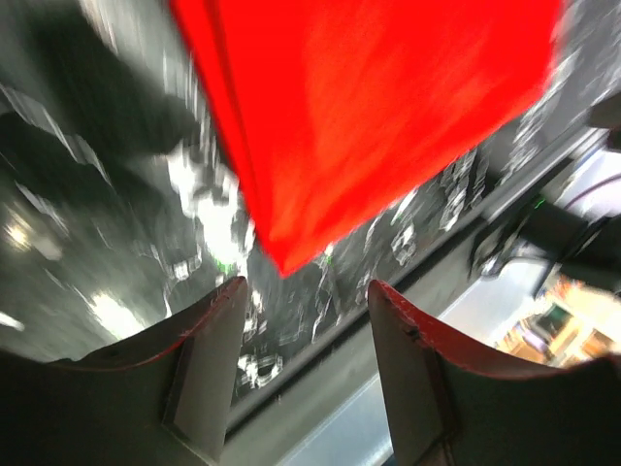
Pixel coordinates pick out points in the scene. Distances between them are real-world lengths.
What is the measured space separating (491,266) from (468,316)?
0.135 metres

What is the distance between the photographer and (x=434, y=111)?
21.8 cm

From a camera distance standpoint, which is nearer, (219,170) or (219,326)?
(219,326)

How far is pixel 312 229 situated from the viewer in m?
0.205

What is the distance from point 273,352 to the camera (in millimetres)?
277

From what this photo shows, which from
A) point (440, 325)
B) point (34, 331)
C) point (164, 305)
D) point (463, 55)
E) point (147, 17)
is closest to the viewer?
point (440, 325)

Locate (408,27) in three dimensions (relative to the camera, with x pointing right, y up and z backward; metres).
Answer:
(0.045, 0.098, -0.175)

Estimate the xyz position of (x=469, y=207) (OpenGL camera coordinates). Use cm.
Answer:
(15.1, 2.8, -36.1)

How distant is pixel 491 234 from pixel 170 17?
38.5 centimetres

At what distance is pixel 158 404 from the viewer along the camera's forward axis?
6.5 centimetres

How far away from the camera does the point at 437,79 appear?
20.6cm

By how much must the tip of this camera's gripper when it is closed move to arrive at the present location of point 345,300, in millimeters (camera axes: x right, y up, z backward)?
(29, -32, -156)

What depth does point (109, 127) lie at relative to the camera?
0.422 ft

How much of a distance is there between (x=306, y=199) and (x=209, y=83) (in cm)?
7.6

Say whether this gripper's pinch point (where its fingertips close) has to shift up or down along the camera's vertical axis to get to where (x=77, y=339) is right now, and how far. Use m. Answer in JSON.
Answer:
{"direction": "down", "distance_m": 0.026}

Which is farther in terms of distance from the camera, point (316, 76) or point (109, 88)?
point (316, 76)

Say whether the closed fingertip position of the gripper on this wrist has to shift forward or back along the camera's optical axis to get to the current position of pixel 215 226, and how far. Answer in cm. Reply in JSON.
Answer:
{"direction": "forward", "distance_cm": 3.2}

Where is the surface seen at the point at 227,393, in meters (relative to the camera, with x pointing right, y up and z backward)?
(-0.026, -0.049, -0.117)

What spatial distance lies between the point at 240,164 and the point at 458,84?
0.466 ft

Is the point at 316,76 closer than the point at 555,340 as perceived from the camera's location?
Yes

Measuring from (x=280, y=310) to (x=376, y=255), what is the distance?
3.57 inches

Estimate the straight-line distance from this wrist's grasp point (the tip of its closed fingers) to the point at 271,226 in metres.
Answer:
0.050

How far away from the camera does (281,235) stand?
0.195m

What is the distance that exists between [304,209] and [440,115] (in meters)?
0.102

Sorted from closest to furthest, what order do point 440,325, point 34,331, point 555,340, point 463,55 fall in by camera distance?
point 440,325 → point 34,331 → point 463,55 → point 555,340

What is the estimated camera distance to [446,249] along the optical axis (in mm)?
383

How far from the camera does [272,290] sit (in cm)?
23.6
